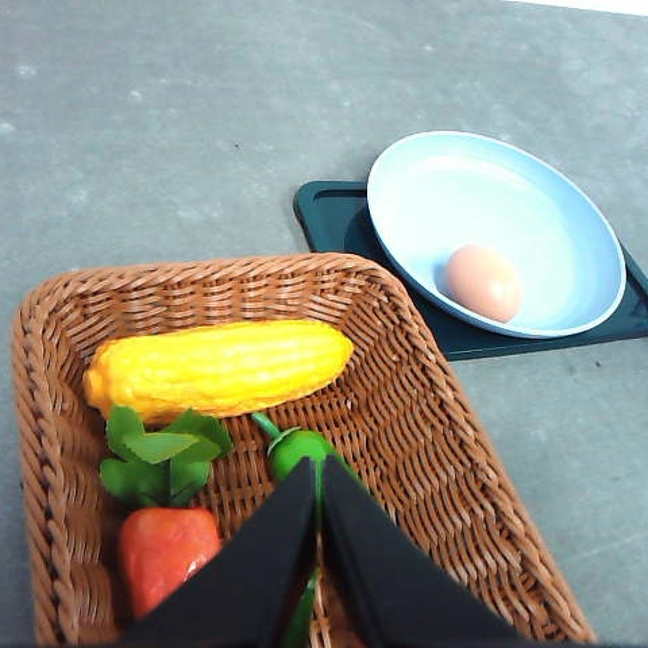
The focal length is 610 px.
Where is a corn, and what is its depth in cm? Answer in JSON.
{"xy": [223, 370], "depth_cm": 28.5}
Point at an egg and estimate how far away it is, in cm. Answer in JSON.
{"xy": [481, 277], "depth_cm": 40.0}
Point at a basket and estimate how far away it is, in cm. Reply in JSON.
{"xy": [397, 415], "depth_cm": 32.4}
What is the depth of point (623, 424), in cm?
40.7
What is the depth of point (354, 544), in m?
0.088
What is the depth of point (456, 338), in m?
0.409
